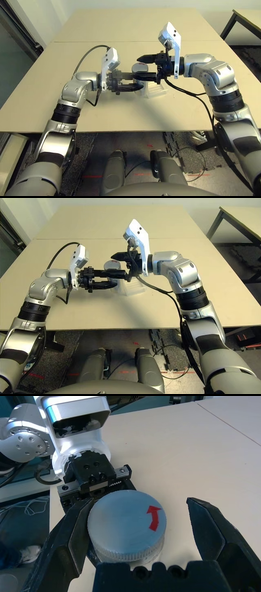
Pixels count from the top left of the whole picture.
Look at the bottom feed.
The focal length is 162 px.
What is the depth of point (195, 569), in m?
0.06
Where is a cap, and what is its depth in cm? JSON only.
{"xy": [127, 523], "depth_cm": 9.7}
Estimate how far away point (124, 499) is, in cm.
11.0
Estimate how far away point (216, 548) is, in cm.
8.1
